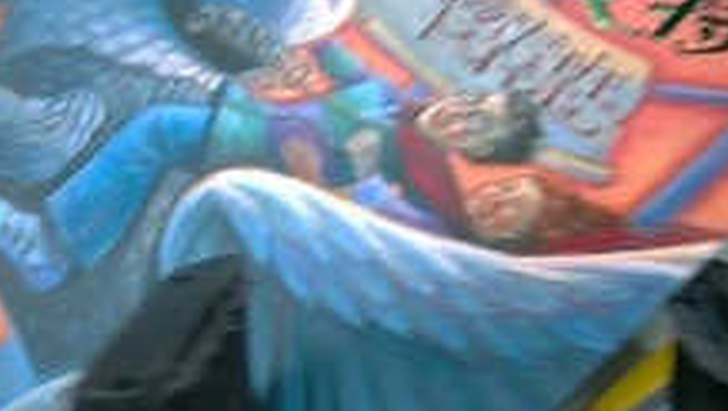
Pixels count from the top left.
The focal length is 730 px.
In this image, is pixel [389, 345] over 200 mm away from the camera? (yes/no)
no

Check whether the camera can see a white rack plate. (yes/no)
no

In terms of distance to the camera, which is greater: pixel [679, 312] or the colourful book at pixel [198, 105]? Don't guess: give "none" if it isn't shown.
the colourful book at pixel [198, 105]

